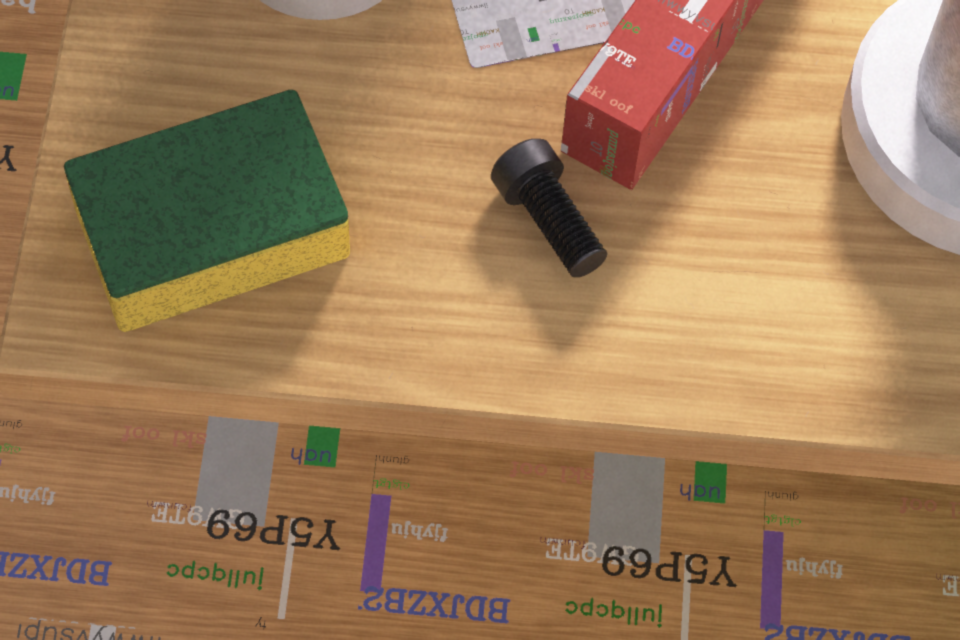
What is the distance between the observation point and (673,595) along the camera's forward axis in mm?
1711

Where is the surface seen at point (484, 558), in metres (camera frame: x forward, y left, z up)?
(1.720, -0.003, -0.179)

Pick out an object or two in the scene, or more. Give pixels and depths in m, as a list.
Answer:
- bolt [548,203]: 1.020 m

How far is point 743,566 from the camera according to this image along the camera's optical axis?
1.723 meters

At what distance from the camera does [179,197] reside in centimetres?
99.7

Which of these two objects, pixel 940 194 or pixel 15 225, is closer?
pixel 940 194

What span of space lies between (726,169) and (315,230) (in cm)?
19.7

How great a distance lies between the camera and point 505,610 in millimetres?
1702

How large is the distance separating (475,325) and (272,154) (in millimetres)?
117

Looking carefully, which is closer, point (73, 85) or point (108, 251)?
point (108, 251)

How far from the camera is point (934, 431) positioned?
3.282 feet

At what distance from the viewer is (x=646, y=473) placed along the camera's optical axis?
5.755ft

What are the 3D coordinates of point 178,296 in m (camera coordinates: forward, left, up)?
(0.999, 0.131, 0.010)

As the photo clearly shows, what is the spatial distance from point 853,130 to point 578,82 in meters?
0.130

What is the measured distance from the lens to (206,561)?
1713 millimetres

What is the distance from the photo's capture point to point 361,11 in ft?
3.575

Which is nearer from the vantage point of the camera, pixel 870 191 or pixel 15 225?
pixel 870 191

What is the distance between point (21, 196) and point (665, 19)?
93.4 cm
